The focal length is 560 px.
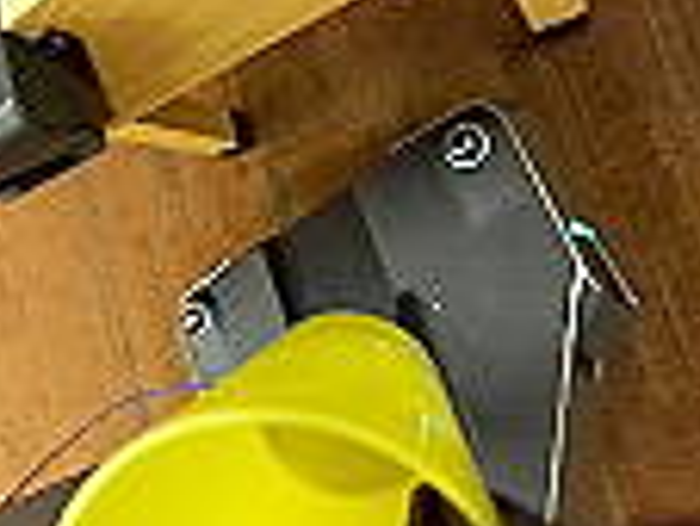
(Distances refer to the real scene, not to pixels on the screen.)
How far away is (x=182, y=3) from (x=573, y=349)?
50.4 centimetres

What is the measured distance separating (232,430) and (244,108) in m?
1.15

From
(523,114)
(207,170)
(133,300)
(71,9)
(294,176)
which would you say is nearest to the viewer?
(71,9)

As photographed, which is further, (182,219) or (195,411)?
(182,219)

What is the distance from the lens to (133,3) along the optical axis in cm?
30.5

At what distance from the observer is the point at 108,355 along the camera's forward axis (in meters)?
1.53

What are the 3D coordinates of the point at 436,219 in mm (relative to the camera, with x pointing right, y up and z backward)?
(109, 55, -698)

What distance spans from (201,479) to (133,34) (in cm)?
28.8

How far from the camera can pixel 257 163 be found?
3.970 feet

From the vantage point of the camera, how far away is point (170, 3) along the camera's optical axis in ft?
1.02

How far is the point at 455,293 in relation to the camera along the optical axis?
0.68m

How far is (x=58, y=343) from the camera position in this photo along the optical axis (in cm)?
163.4

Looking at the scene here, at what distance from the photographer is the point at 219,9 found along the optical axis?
327mm

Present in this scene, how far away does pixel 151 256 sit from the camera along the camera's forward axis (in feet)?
4.61

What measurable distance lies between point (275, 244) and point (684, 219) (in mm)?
622

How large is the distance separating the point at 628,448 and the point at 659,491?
0.249ft

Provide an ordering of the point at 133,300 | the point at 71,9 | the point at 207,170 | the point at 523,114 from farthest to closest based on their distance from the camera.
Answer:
the point at 133,300 > the point at 207,170 > the point at 523,114 > the point at 71,9

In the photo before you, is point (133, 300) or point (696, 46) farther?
point (133, 300)

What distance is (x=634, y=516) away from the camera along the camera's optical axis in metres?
0.87

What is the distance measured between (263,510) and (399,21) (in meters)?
1.01

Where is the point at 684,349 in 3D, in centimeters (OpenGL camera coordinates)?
(50.2, -13.0, -82.2)

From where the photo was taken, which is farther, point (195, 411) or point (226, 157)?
point (226, 157)

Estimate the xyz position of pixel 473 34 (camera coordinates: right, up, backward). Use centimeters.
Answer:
(21.1, 39.1, -94.4)
